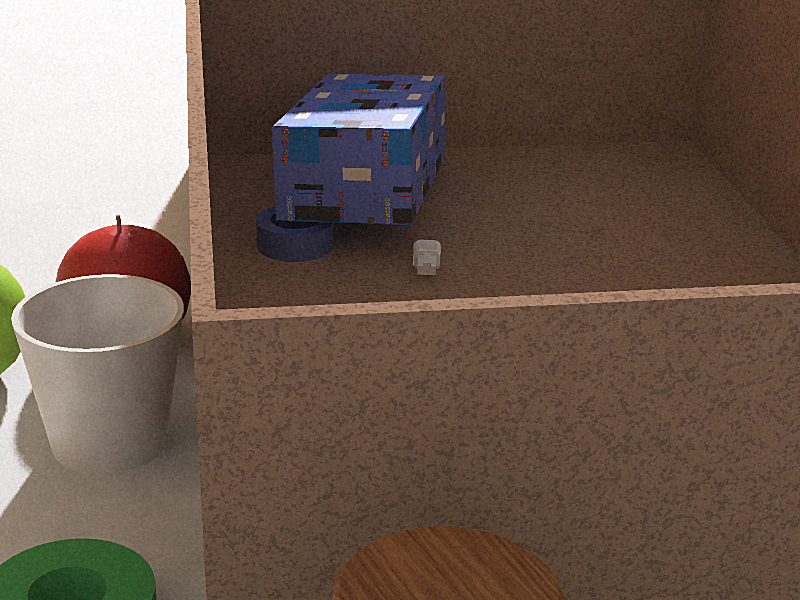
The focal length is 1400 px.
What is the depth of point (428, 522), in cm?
51.9
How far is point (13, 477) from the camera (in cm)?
68.3
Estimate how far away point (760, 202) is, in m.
0.983
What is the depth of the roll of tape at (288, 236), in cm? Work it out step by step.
True size ≈ 5.1 cm
Endpoints: (256, 227), (332, 249)
Size in pixels = sqrt((332 - 256)^2 + (249 - 227)^2) = 79 px
Depth = focal length * true size / size in pixels = 1400 * 5.1 / 79 = 90.4 cm
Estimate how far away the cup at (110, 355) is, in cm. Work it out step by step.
True size ≈ 10.0 cm
Endpoints: (85, 276), (145, 464)
Size in pixels = sqrt((145 - 85)^2 + (464 - 276)^2) = 197 px
Depth = focal length * true size / size in pixels = 1400 * 10.0 / 197 = 71.1 cm
